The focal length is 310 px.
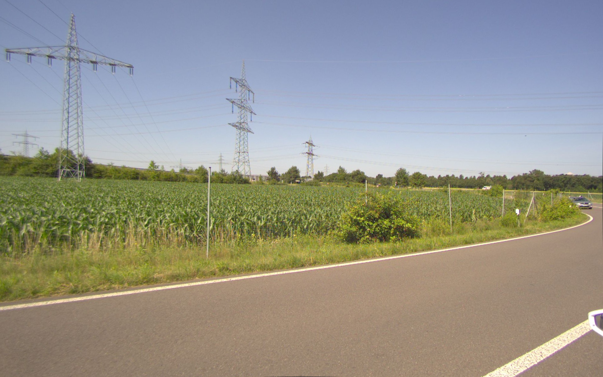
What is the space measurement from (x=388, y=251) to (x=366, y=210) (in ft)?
6.37

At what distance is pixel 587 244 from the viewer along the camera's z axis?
9642mm

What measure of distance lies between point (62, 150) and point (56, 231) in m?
87.7

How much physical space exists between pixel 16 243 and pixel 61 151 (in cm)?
9047

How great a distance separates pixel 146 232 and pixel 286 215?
226 inches

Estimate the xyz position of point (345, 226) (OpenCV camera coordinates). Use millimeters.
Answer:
(1197, 979, 8933)

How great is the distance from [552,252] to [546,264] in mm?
2069

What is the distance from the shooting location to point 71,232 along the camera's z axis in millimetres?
8569

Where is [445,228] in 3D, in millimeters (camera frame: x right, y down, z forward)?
(5468, 1395, 11924)

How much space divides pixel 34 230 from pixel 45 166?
298ft

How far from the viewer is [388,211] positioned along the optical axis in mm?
10038

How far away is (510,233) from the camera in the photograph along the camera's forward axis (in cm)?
1238

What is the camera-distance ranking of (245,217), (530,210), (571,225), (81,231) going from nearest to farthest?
(81,231) < (245,217) < (571,225) < (530,210)

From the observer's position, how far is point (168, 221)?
1001 centimetres

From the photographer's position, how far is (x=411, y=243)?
28.3 feet

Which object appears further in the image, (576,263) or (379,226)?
(379,226)

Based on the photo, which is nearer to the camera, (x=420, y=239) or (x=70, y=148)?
(x=420, y=239)

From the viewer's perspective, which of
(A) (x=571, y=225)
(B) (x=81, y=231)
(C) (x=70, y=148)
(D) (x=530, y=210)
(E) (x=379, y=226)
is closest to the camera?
(B) (x=81, y=231)

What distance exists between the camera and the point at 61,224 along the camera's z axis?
9227mm

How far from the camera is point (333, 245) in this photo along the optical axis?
328 inches

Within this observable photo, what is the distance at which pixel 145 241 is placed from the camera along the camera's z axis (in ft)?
27.5

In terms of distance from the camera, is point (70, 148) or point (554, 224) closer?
point (554, 224)

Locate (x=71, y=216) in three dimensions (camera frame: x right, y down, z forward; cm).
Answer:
(-699, 75, 928)
